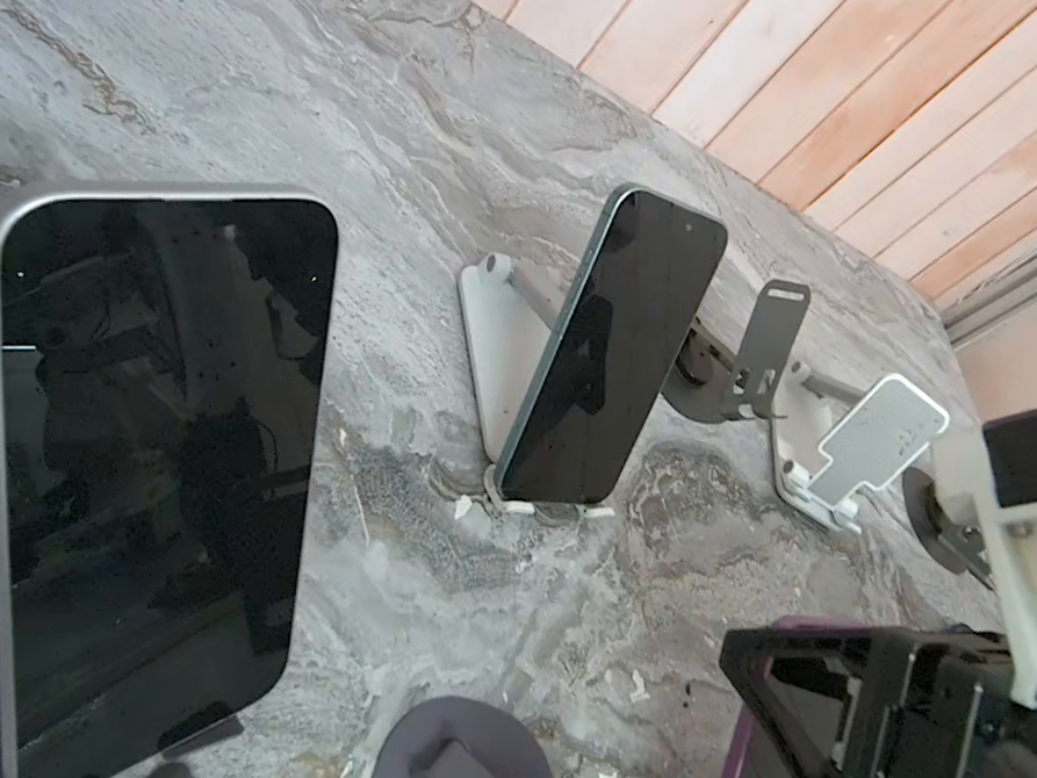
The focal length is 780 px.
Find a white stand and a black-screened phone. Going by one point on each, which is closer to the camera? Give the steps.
White stand: pixel (839, 453), depth ≈ 51.2 cm
Black-screened phone: pixel (165, 303), depth ≈ 16.4 cm
Comparison: 16.4 < 51.2
Closer to the camera: black-screened phone
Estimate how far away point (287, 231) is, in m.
0.180
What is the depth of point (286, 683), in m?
0.279
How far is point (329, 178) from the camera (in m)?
0.403
